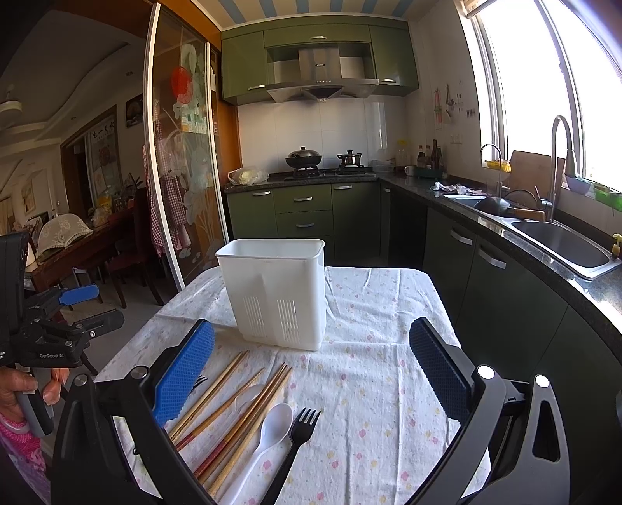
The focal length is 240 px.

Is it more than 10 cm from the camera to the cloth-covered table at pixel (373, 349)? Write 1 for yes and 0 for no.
1
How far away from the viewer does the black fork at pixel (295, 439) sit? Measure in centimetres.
20.5
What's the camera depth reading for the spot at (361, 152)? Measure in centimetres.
221.2
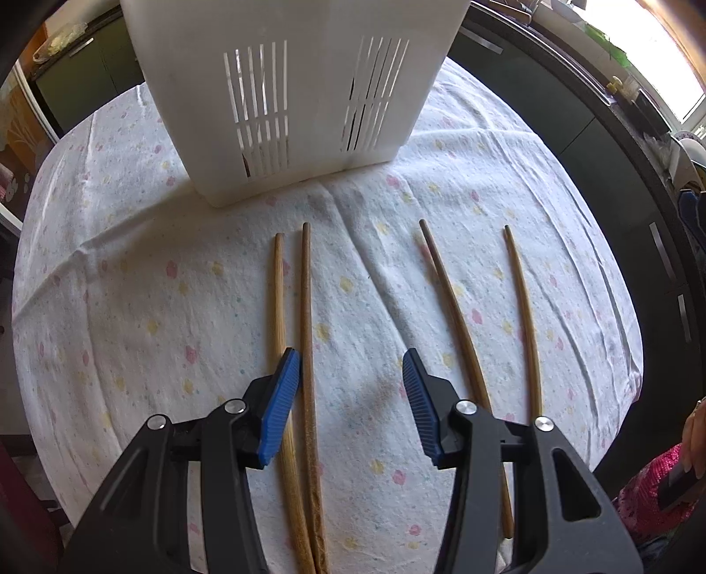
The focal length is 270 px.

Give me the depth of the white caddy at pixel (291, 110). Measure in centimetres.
10.1
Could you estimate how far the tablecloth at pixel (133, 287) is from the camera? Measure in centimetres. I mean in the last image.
12.3
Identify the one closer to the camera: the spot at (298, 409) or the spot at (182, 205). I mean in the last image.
spot at (298, 409)
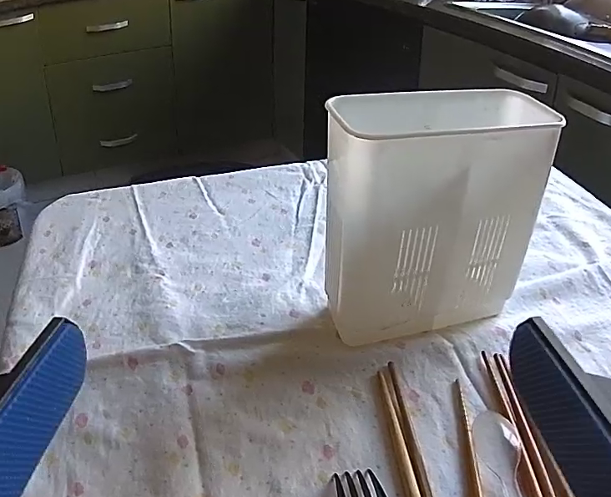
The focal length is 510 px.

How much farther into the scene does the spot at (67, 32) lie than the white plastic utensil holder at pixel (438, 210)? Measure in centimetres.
121.2
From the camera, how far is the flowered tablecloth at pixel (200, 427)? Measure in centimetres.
29.2
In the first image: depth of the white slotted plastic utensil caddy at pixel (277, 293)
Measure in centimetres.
30.7
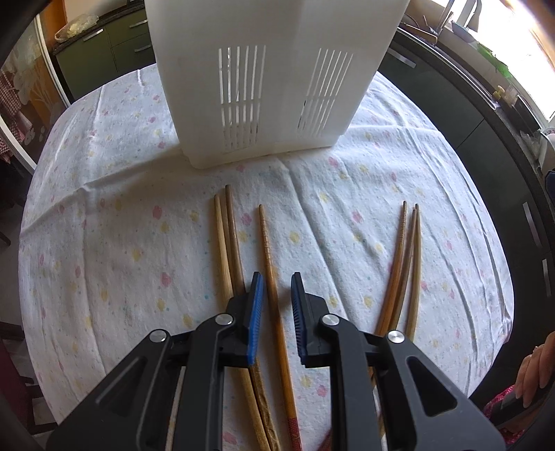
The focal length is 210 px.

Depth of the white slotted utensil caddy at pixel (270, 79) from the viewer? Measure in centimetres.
9.8
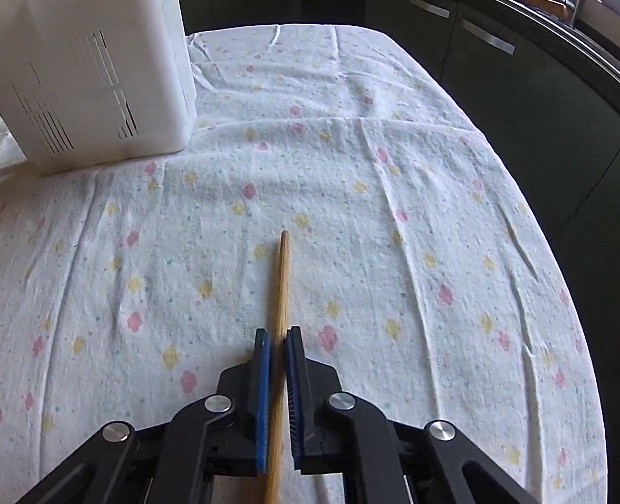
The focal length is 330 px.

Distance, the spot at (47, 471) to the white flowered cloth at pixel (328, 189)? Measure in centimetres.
20.5
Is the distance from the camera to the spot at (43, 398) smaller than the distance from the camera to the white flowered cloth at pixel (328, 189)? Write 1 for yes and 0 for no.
1
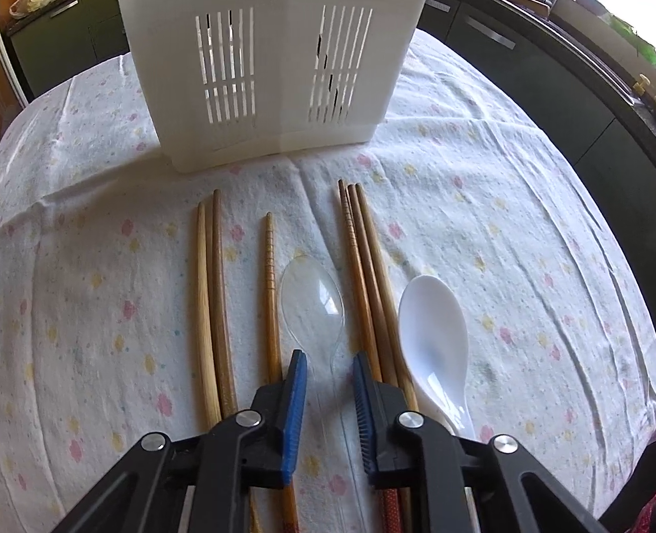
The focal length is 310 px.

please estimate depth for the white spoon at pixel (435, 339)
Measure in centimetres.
13.4
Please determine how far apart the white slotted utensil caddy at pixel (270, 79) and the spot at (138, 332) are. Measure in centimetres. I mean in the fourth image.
17.4
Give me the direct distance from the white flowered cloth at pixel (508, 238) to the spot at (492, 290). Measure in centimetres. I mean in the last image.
4.5
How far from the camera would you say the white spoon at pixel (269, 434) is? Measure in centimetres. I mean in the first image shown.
21.6
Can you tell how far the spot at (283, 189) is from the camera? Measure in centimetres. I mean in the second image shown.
14.9
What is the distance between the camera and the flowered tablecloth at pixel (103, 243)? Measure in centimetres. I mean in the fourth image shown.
12.3
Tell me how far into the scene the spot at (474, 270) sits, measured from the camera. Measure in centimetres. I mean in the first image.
63.9
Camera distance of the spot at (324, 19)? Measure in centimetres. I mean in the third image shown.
147.5
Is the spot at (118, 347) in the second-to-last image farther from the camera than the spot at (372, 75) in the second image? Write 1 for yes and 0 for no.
1
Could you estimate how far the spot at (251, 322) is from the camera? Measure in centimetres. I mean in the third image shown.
36.4
